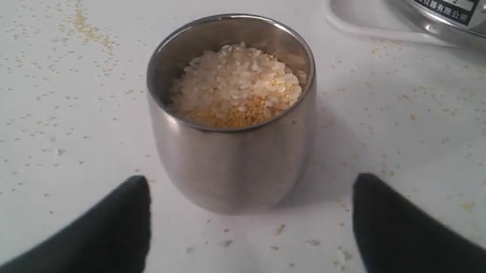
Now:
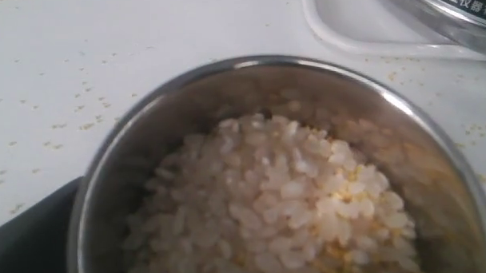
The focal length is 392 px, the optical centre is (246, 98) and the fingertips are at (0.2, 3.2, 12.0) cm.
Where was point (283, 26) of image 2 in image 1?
[305, 12]
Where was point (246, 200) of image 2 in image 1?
[224, 76]
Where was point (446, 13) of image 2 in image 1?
[416, 9]
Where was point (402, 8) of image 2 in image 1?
[394, 7]
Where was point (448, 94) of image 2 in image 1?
[411, 66]
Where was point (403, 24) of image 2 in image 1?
[397, 19]
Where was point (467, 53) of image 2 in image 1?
[430, 38]
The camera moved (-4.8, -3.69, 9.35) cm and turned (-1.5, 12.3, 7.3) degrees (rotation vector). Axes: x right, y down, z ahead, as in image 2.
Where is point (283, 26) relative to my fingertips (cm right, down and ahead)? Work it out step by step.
Match in image 1: (305, 12)
Lens distortion: small
With the camera's turn undone = (305, 12) rotated by (1.5, -12.3, -7.3) degrees = (209, 0)
Parallax in x = 209 - 283 = -74 px
Pixels from centre = 209 - 246 = -37 px
Depth = (focal length · move right - pixels from centre · move ahead) / parallax = (392 · (-4.8) - (-37) · 9.35) / (-74) = (-1881.6 - (-345.95)) / (-74) = -1535.65 / (-74) = 20.8 cm
Right of the camera = (x - centre x) · depth / focal length = (283 - 246) · 20.8 / 392 = 2.0 cm
Down from the camera = (y - centre y) · depth / focal length = (26 - 98) · 20.8 / 392 = -3.8 cm
From the fingertips = (right, down, depth) - fingertips = (2.0, -3.8, 20.8) - (0.2, 3.2, 12.0) = (1.8, -7.0, 8.8) cm
Between the fingers? no
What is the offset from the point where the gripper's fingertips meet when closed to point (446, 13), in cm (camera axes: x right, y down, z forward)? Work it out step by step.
Match in image 1: (416, 9)
Lens distortion: small
With the camera's turn undone = (416, 9) rotated by (1.5, -12.3, -7.3) degrees = (312, -11)
Parallax in x = 312 - 446 = -134 px
Pixels from centre = 312 - 246 = 66 px
Depth = (focal length · move right - pixels from centre · move ahead) / parallax = (392 · (-4.8) - 66 · 9.35) / (-134) = (-1881.6 - 617.1) / (-134) = -2498.7 / (-134) = 18.6 cm
Right of the camera ≈ 9.3 cm
Down from the camera ≈ -4.0 cm
From the fingertips = (right, down, depth) - fingertips = (9.3, -4.0, 18.6) - (0.2, 3.2, 12.0) = (9.1, -7.2, 6.6) cm
Between the fingers? no
